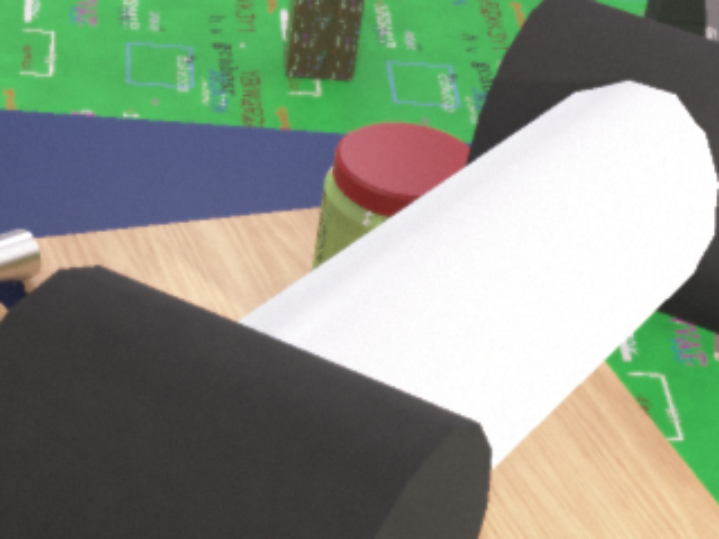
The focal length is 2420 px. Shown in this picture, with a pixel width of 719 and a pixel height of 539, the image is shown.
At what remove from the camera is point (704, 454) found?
100.10 inches

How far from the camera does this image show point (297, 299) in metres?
0.671

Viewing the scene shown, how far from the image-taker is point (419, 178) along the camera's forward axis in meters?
1.197

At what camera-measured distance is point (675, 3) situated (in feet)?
8.329

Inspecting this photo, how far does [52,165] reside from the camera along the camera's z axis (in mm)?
1388

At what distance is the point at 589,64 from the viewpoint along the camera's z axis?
0.903m

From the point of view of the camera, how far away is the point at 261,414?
578 millimetres

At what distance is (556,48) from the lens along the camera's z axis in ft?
2.980
